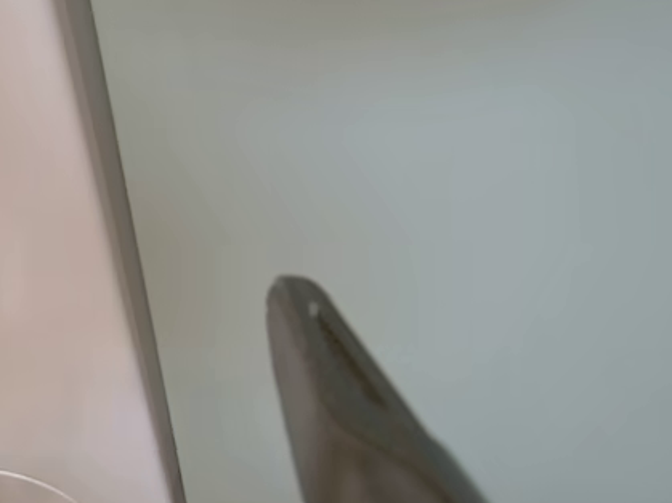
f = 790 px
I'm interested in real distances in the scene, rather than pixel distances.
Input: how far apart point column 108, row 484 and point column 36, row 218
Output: Straight line: 0.215 m.
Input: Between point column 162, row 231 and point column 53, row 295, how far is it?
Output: It comes to 0.070 m.
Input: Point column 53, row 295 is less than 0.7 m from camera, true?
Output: yes
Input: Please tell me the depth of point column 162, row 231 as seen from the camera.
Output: 0.319 m.
